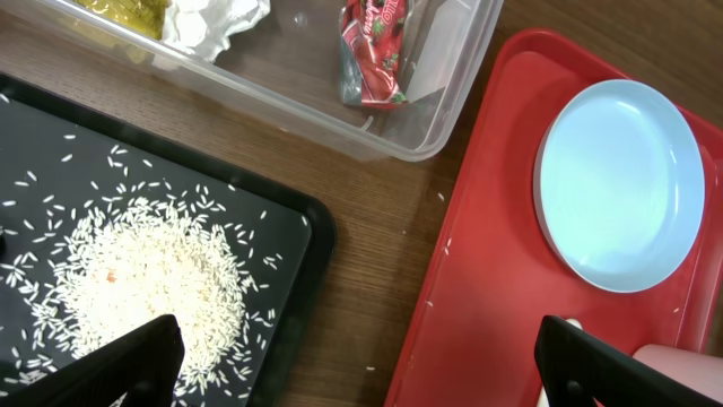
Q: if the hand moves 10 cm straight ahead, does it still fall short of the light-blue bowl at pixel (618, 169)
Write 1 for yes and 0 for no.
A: 1
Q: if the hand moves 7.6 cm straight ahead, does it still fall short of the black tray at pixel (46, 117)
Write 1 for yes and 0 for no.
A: 1
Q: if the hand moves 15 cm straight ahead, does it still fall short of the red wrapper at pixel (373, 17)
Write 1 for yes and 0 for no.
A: 1
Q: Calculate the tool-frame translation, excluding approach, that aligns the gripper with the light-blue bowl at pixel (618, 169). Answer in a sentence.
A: Aligning the claw with the light-blue bowl at pixel (618, 169) in gripper coordinates takes 0.238 m right and 0.046 m down.
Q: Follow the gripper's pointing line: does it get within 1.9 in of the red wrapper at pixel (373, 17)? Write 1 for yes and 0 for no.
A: 0
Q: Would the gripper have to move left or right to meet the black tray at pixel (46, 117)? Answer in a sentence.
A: Relative to the end effector, the black tray at pixel (46, 117) falls on the left.
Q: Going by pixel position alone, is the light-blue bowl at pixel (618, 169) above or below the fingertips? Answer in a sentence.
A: The light-blue bowl at pixel (618, 169) appears above the fingertips in the picture.
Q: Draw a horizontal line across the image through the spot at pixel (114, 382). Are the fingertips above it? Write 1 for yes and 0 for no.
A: 1.
